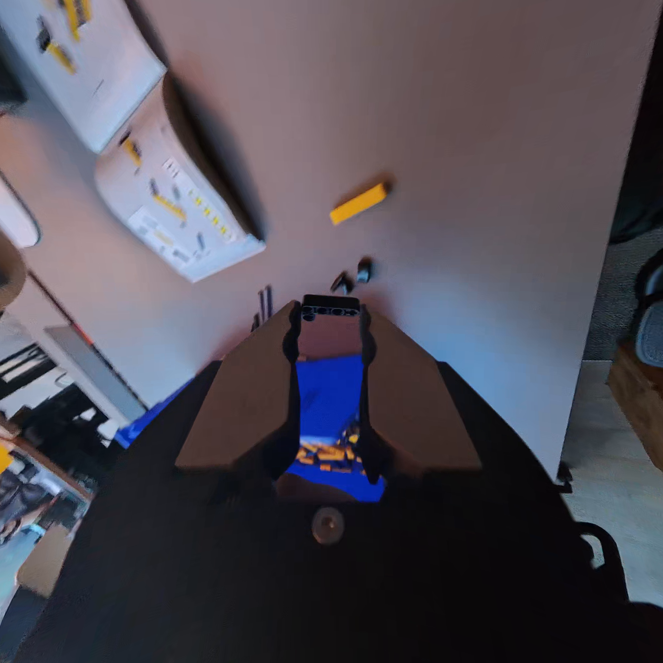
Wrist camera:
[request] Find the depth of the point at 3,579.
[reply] ~2118 mm
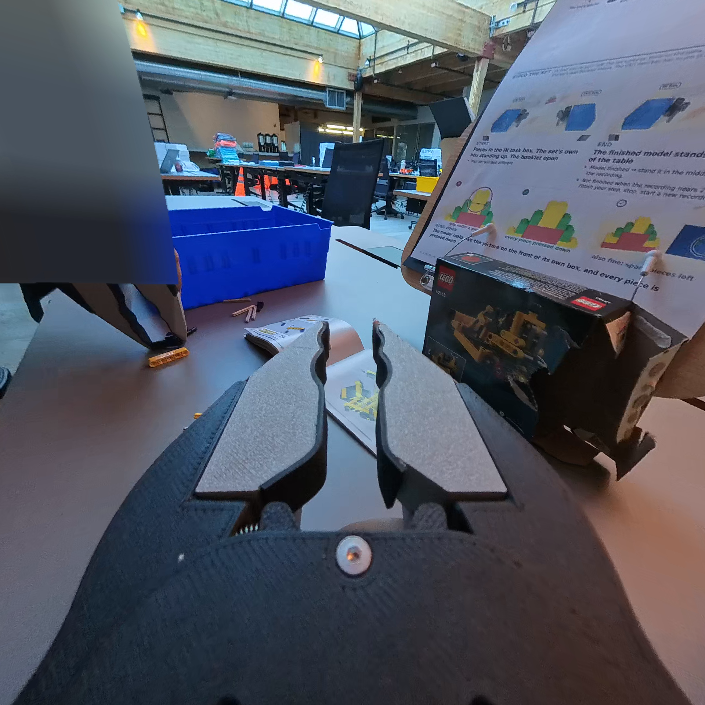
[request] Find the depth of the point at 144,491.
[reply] ~63 mm
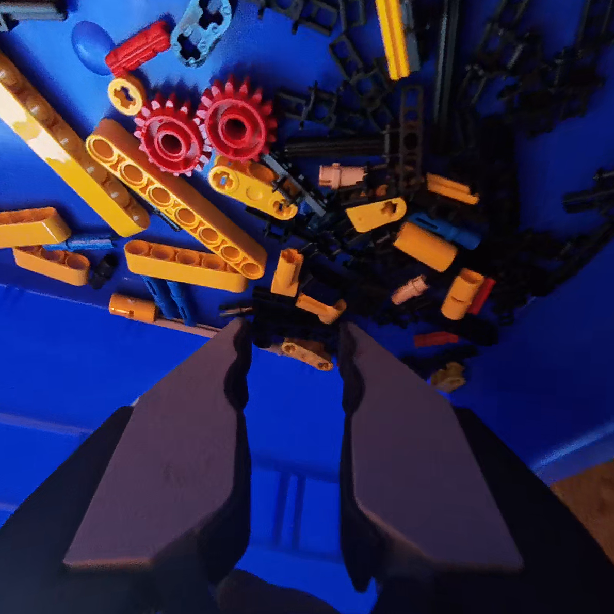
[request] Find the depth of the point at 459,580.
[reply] ~57 mm
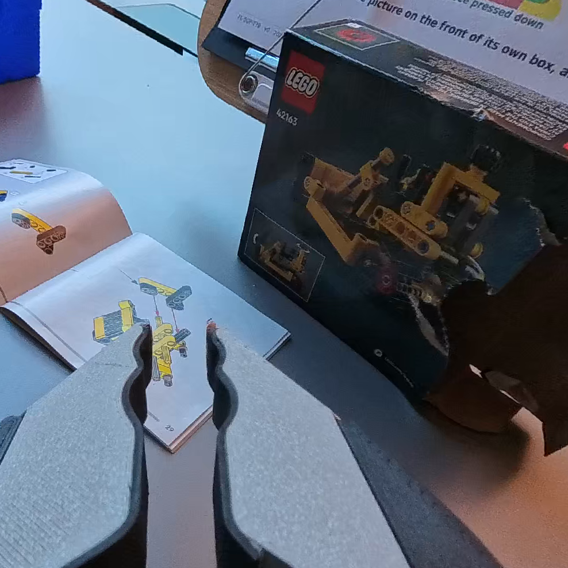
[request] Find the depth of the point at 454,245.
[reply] ~211 mm
